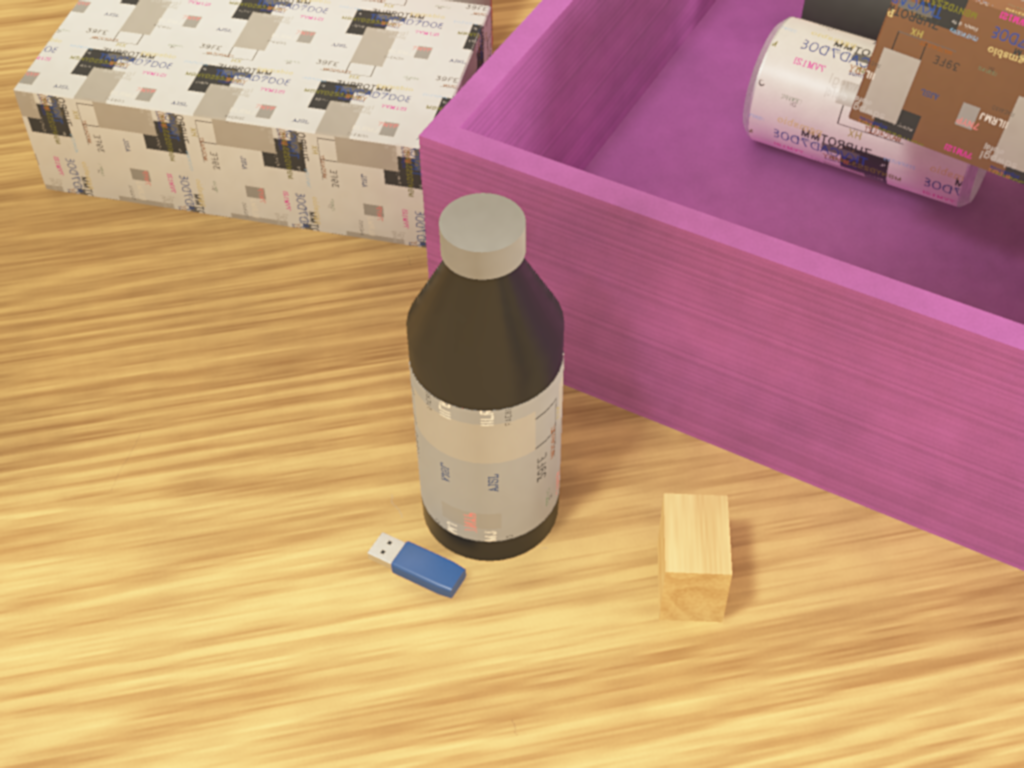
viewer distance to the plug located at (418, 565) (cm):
59
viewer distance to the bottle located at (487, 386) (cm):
51
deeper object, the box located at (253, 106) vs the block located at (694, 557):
box
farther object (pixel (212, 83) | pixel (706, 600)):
pixel (212, 83)
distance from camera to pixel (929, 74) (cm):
58
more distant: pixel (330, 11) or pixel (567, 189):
pixel (330, 11)
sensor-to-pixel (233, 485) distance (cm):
63
